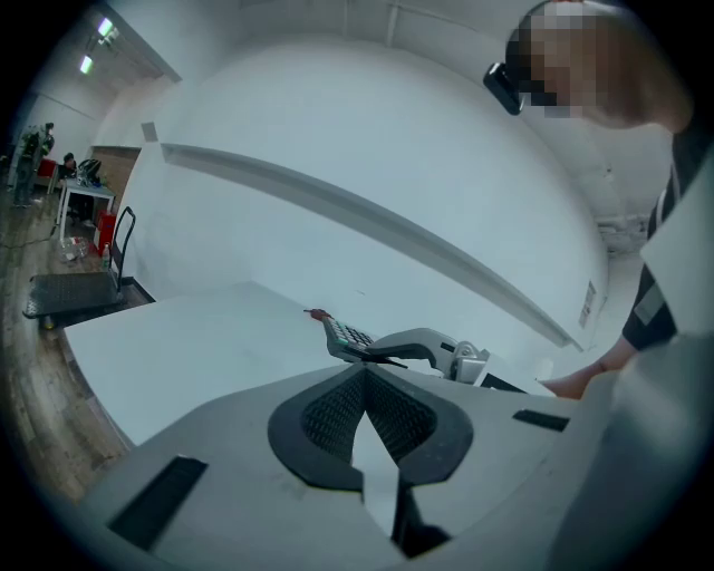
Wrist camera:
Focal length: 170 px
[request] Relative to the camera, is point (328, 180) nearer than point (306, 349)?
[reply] no
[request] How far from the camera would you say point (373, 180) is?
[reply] 70.3 centimetres
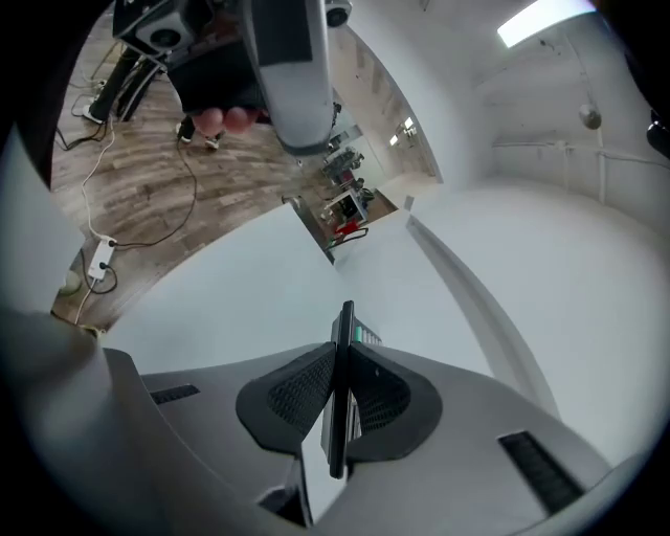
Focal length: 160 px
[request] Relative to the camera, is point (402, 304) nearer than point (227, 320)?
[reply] no
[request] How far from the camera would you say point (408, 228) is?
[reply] 179.0 centimetres
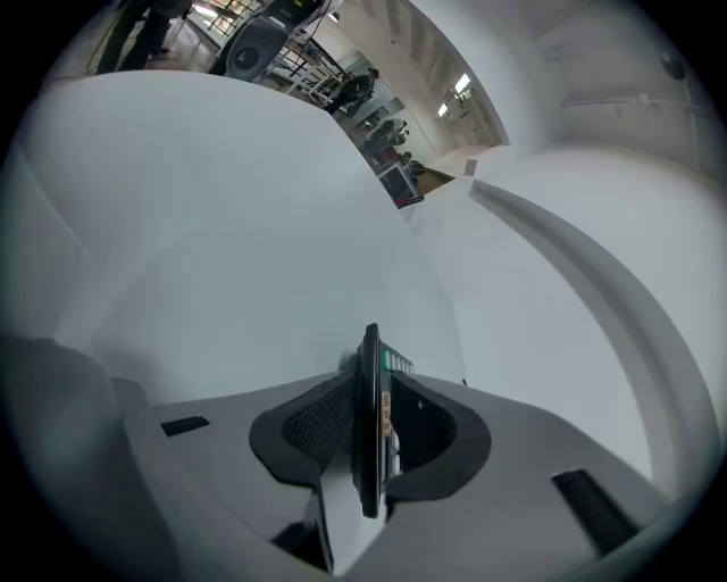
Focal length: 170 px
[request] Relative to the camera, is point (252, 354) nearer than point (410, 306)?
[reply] yes
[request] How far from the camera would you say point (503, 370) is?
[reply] 43.2 centimetres
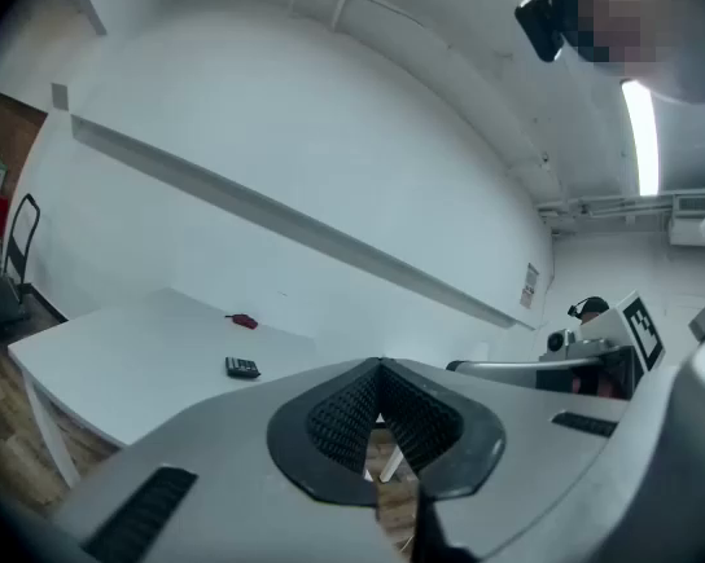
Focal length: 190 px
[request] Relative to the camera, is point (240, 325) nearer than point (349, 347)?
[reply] yes
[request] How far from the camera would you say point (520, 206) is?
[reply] 142.1 centimetres
